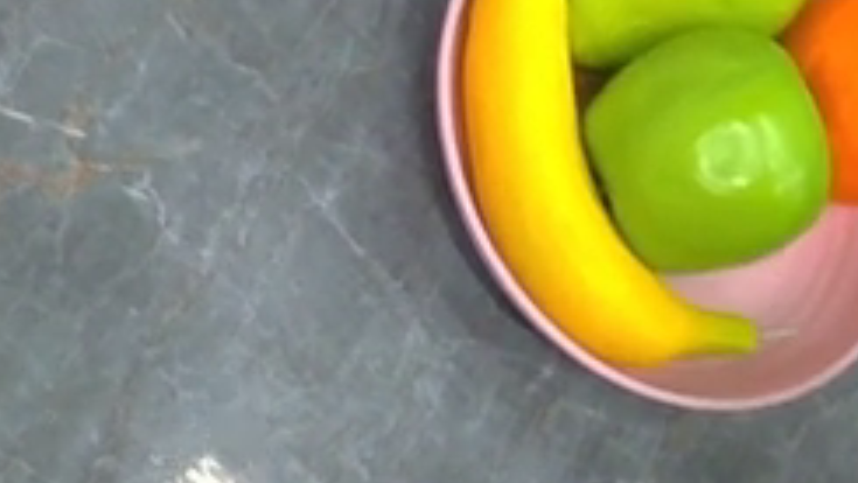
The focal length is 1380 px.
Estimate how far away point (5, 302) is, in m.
0.411
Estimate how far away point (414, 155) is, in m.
0.468
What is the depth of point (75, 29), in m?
0.432
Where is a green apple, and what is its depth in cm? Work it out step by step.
Pixel: (709, 145)
Edge pixels: (656, 45), (761, 255)
Apparent size = sqrt((761 - 656)^2 + (255 - 45)^2) = 235 px
True size: about 7.4 cm
Distance from the camera = focal length * true size / apparent size = 1380 * 7.4 / 235 = 43.5 cm
